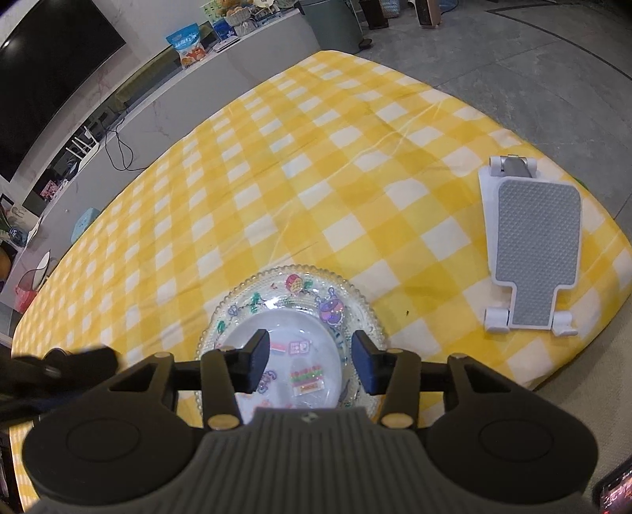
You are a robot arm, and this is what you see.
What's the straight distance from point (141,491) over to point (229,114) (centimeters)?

~53 cm

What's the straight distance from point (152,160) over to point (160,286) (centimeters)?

~153 cm

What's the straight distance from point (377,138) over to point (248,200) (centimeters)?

~15 cm

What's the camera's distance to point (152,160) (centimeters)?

~148 cm

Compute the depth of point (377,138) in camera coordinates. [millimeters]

~284 mm

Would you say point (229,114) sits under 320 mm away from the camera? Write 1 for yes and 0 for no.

0

